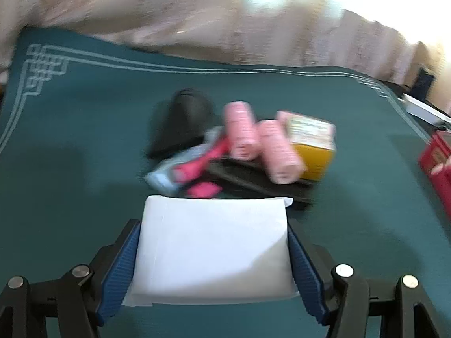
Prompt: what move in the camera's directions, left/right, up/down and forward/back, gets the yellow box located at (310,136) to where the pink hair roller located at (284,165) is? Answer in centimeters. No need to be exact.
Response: 4 cm to the left, 3 cm down, 3 cm back.

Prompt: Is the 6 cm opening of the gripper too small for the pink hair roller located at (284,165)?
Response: No.

